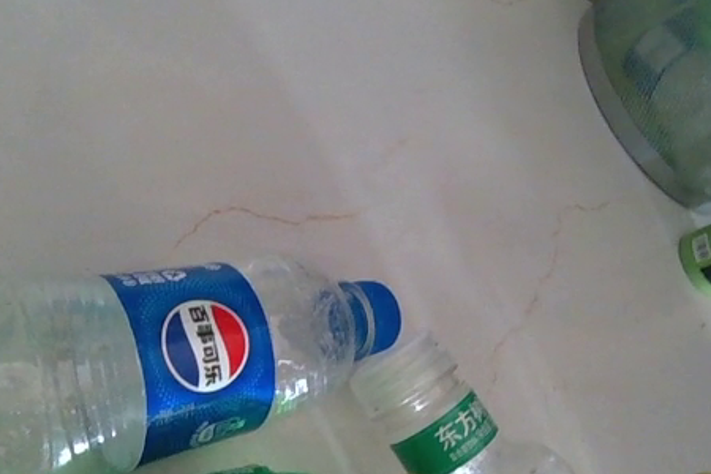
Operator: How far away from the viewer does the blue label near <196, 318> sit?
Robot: 176 mm
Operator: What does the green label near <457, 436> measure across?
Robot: 18 mm
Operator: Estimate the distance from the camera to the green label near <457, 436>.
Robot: 226 mm
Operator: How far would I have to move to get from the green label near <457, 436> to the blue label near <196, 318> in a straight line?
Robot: 106 mm
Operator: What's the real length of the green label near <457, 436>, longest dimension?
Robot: 37 mm
